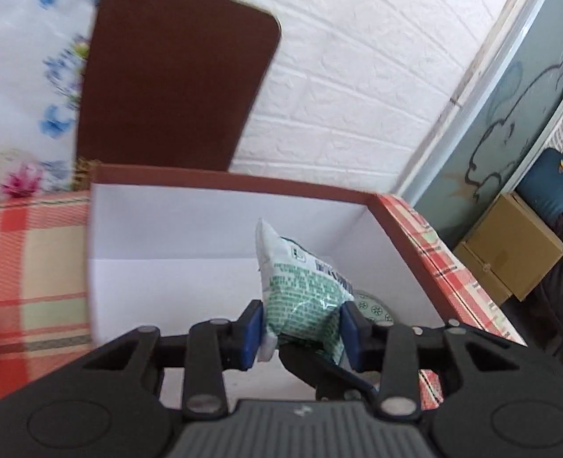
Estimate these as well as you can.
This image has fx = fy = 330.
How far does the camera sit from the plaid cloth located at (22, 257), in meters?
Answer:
0.23 m
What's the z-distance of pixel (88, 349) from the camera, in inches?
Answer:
8 in
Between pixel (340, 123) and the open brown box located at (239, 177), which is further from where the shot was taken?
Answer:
Pixel (340, 123)
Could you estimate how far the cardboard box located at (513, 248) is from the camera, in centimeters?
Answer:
109 cm
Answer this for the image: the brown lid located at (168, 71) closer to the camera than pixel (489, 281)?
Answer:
Yes
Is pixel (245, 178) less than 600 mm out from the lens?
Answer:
Yes
